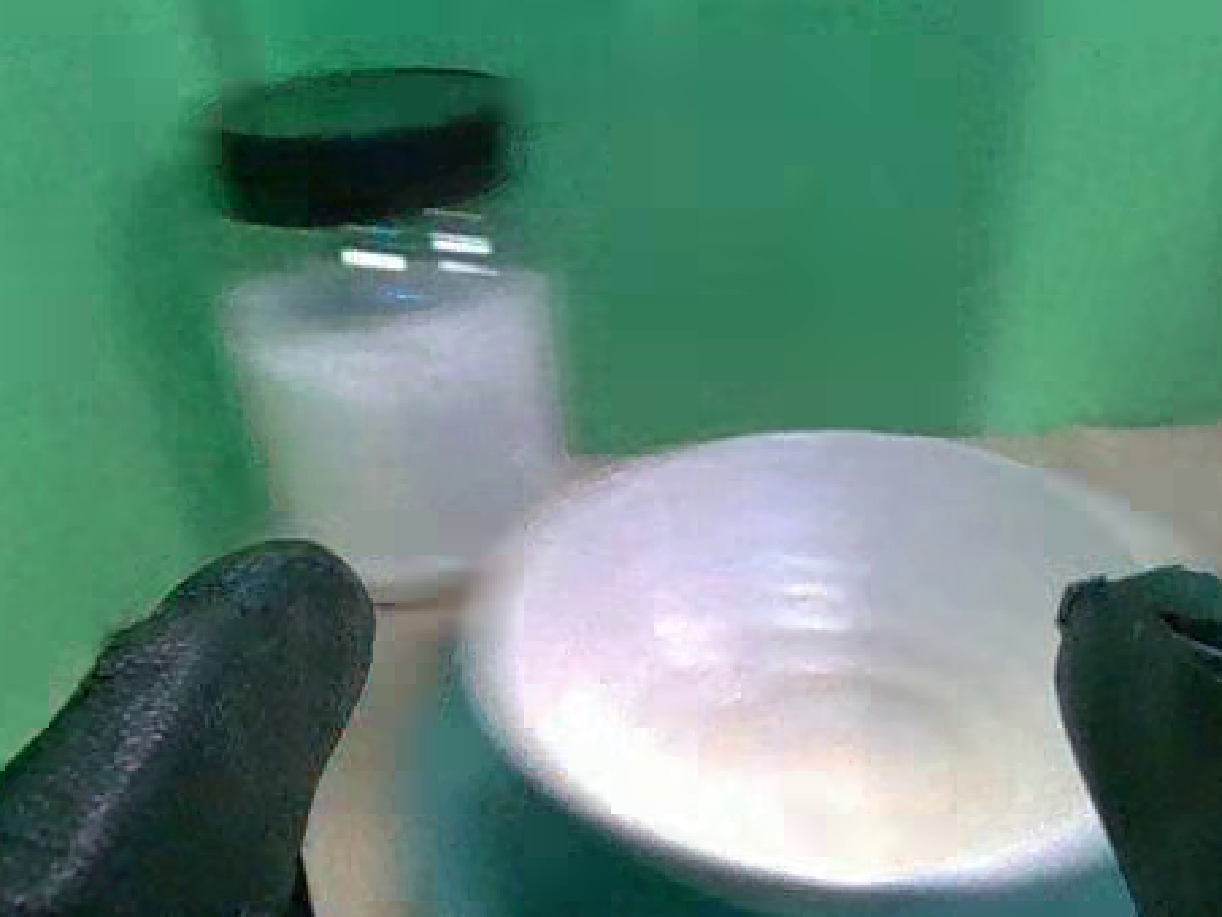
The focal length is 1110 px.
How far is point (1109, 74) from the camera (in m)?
0.356
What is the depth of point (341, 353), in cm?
30.4
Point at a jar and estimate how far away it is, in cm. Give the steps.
Location: (390, 350)
Endpoints: (234, 359), (546, 307)
Span in the image = sqrt((546 - 234)^2 + (359 - 307)^2) = 316 px
Physical span ≈ 9.1 cm
Depth = focal length * physical span / span in the image = 1110 * 9.1 / 316 = 32.0 cm
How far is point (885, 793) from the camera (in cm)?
25.9
